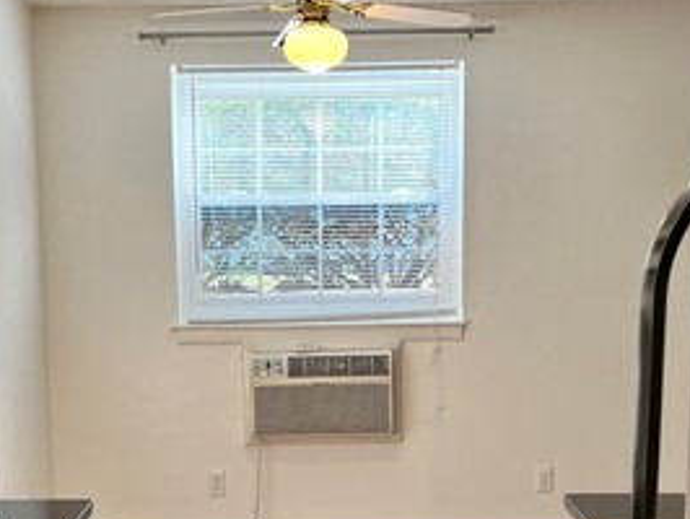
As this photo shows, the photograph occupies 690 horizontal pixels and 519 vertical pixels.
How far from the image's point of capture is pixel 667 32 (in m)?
4.82

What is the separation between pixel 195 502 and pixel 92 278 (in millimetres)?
1072

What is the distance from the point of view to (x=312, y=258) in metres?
4.82

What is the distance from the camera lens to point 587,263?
15.9ft

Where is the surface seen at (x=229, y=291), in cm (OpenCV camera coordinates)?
(-50, 14, 483)

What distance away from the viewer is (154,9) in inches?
187

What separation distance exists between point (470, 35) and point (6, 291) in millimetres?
2171

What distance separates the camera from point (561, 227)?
483cm

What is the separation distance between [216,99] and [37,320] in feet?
3.92

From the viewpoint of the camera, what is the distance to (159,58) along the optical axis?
478 cm

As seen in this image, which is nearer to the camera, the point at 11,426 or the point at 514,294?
the point at 11,426

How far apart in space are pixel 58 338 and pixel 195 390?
0.64 m

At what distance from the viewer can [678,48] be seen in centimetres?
482

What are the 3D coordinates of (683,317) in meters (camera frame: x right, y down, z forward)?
(1.43, 0.25, 4.77)

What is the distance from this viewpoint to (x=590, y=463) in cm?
484

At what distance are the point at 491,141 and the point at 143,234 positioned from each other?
5.01 feet

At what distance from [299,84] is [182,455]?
1.67m

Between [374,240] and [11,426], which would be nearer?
[11,426]

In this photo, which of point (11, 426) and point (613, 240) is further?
point (613, 240)

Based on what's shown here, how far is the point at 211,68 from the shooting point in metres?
4.78

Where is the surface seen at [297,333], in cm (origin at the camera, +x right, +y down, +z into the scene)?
(-21, 32, 479)
